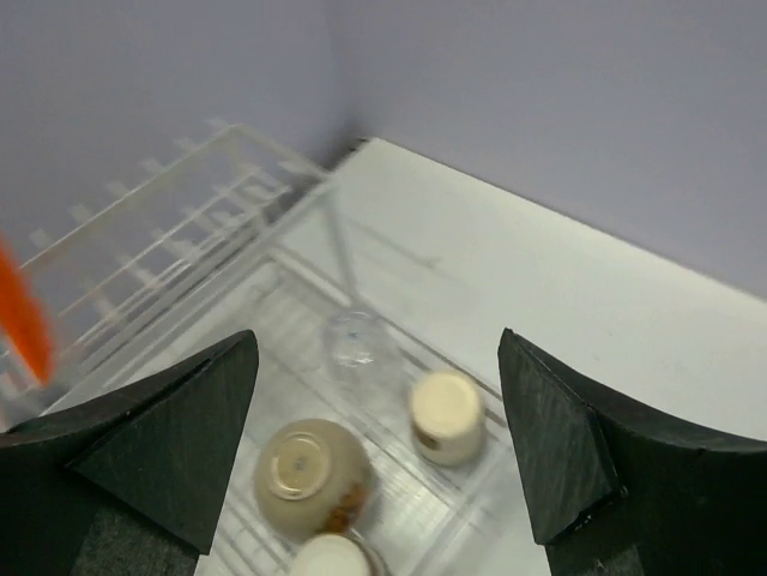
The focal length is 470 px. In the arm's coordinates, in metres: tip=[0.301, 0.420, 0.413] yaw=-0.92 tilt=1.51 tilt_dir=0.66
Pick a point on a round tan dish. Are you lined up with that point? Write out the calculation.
Round tan dish: at (313, 468)
Where the gripper would land if it went straight down: (438, 540)
Gap right in the image: about -0.102 m
Gap up in the image: about 0.043 m
Image right, in the arm's axes = (cos(yaw), sin(yaw)) = (cos(-0.92), sin(-0.92)) = (0.606, -0.796)
Image up, in the arm's axes = (-sin(yaw), cos(yaw)) = (0.796, 0.606)
Move = gap right * image right + gap up * image up = -0.102 * (0.606, -0.796) + 0.043 * (0.796, 0.606) = (-0.028, 0.107) m
New position = tip + move = (0.301, 0.420) + (-0.028, 0.107) = (0.273, 0.527) m
Length of the move = sqrt((-0.028)^2 + 0.107^2) = 0.111 m
Lined up (within 0.02 m)? 0.111 >= 0.02, so no
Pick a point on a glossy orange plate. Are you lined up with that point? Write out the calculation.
Glossy orange plate: at (22, 321)
Where the gripper would land if it went straight down: (438, 540)
Gap right in the image: about -0.249 m
Gap up in the image: about 0.084 m
Image right, in the arm's axes = (cos(yaw), sin(yaw)) = (cos(-0.92), sin(-0.92)) = (0.606, -0.796)
Image up, in the arm's axes = (-sin(yaw), cos(yaw)) = (0.796, 0.606)
Move = gap right * image right + gap up * image up = -0.249 * (0.606, -0.796) + 0.084 * (0.796, 0.606) = (-0.084, 0.249) m
New position = tip + move = (0.301, 0.420) + (-0.084, 0.249) = (0.217, 0.669) m
Length of the move = sqrt((-0.084)^2 + 0.249^2) = 0.263 m
Lined up (within 0.02 m)? 0.263 >= 0.02, so no
